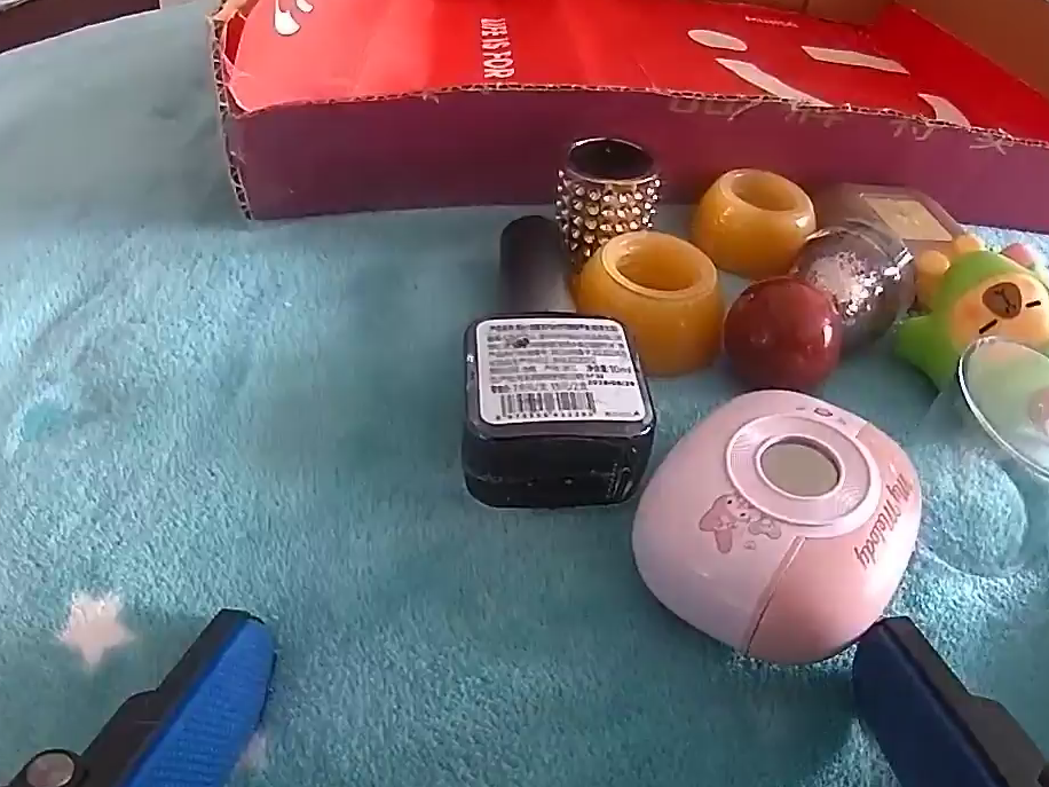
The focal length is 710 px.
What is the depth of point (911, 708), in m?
0.086
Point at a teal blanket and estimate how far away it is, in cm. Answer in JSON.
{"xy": [362, 766], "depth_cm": 9.5}
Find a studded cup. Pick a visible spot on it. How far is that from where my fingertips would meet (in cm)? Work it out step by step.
Where the fingertips would meet: at (559, 605), depth: about 13.1 cm
Studded cup: at (609, 193), depth: about 16.4 cm
Forward = object depth - fingertip depth = 16.4 - 13.1 = 3.3 cm
Right of the fingertips: about 1.2 cm
Down from the fingertips: about -9.0 cm
Straight-line distance = sqrt(forward^2 + right^2 + down^2) = sqrt(3.3^2 + 1.2^2 + (-9.0)^2) = 9.7 cm
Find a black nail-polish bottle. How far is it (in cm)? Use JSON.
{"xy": [554, 403], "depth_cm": 12.5}
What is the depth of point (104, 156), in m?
0.226
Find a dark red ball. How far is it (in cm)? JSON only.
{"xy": [783, 335], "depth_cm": 14.4}
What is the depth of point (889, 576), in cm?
10.2
